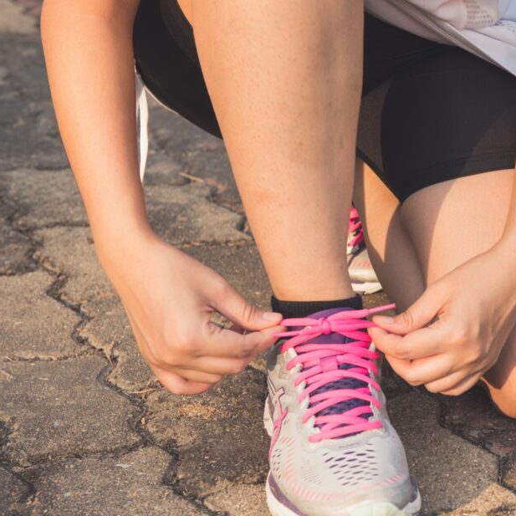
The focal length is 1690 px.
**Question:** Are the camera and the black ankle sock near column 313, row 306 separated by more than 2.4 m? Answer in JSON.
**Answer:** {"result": false}

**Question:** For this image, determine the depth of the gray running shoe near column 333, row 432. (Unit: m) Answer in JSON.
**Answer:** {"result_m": 1.188}

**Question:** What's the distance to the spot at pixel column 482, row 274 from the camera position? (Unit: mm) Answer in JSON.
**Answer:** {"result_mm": 1212}

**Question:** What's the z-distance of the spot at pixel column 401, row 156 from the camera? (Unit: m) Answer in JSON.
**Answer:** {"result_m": 1.377}

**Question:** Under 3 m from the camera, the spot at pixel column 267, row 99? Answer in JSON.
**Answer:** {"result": true}

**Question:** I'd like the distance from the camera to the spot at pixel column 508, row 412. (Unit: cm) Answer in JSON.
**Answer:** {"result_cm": 132.5}

